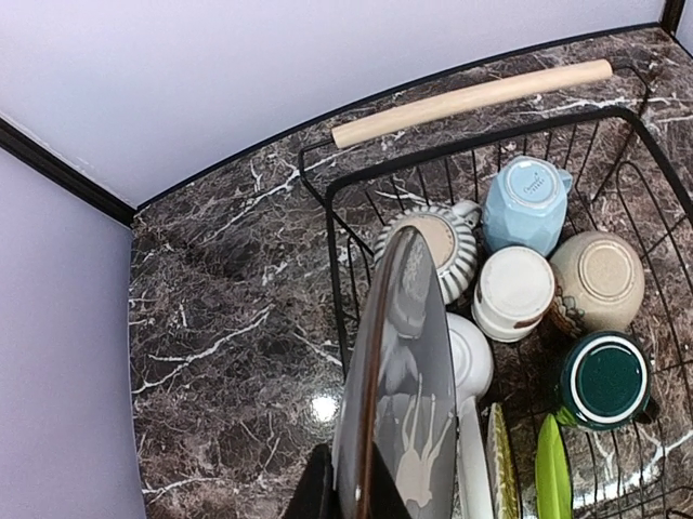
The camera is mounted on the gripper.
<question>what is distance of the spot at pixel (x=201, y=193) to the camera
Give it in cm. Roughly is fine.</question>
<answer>60 centimeters.</answer>
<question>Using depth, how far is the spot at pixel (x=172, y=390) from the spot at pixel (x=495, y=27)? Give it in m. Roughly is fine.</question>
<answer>0.74 meters.</answer>
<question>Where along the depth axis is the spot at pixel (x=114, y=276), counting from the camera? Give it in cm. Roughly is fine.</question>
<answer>63 centimeters.</answer>
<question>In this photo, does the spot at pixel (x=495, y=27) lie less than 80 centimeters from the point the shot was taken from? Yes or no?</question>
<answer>Yes.</answer>
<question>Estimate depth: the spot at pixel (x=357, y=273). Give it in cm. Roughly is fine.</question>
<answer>45 centimeters.</answer>
